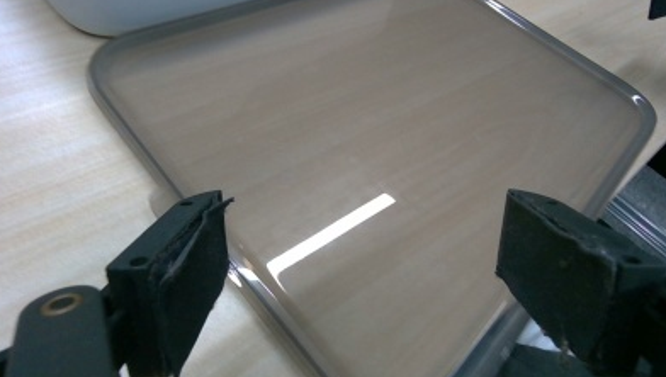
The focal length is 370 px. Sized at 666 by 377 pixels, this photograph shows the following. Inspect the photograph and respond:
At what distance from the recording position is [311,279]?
5.91 inches

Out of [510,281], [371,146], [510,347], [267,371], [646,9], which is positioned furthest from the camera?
[646,9]

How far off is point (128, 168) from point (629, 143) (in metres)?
0.31

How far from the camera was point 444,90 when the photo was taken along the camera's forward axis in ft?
0.80

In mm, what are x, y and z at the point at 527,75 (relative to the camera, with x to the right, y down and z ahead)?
(149, -87, 279)

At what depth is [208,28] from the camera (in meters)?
0.23

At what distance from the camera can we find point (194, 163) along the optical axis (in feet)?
0.56

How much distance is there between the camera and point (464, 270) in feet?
0.55

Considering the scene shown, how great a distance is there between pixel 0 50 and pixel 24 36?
0.01 metres

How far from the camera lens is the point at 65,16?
0.19 meters

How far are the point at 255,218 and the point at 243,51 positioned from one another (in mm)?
117

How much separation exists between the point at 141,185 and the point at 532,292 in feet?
0.49

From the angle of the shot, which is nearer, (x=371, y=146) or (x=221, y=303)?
(x=221, y=303)

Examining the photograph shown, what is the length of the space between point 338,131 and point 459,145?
7.3cm

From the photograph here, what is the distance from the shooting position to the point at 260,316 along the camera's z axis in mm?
137

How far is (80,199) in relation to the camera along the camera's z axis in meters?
0.15

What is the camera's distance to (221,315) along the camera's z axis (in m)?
0.14

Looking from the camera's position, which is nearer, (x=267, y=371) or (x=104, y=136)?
(x=267, y=371)

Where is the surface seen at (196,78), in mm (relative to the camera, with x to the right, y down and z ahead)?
(-75, -60, 201)

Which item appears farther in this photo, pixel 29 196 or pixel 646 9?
pixel 646 9

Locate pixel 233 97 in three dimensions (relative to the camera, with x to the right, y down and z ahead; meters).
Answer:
(-0.054, -0.049, 0.199)

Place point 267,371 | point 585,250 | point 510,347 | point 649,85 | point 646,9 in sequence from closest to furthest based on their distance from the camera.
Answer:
point 585,250, point 267,371, point 510,347, point 649,85, point 646,9

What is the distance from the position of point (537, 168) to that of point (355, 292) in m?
0.14
